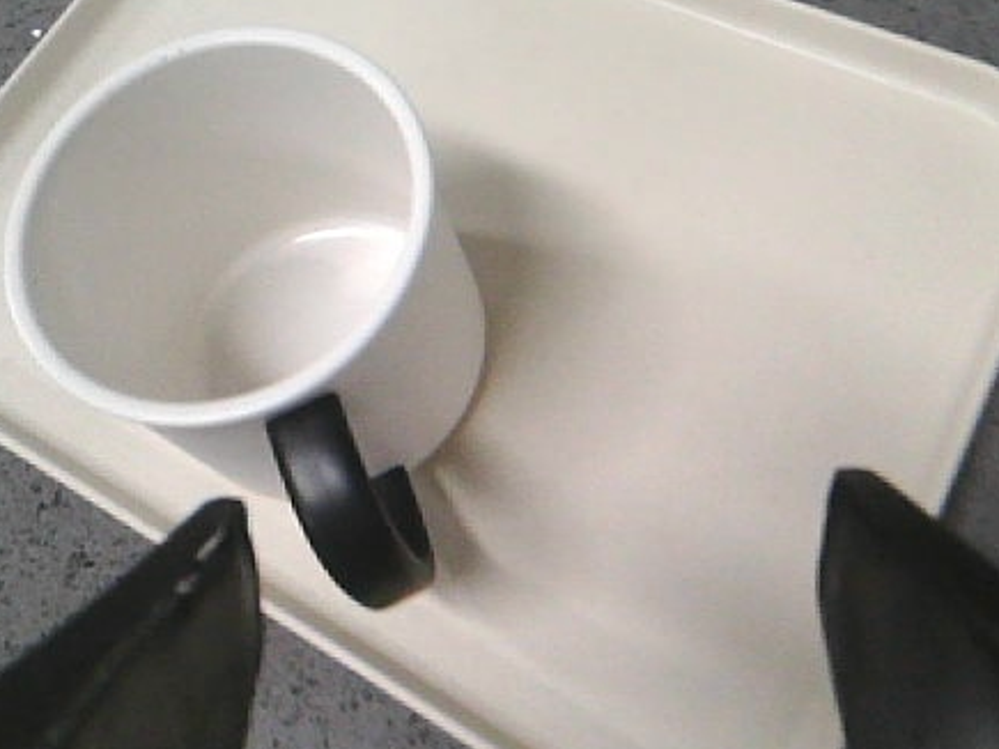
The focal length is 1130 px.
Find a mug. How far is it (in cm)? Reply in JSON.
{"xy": [237, 269], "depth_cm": 32.3}
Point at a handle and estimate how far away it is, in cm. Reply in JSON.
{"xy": [364, 527], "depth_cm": 22.8}
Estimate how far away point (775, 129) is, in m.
0.335
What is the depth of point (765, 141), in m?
0.333
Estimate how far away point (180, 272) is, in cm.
30.0
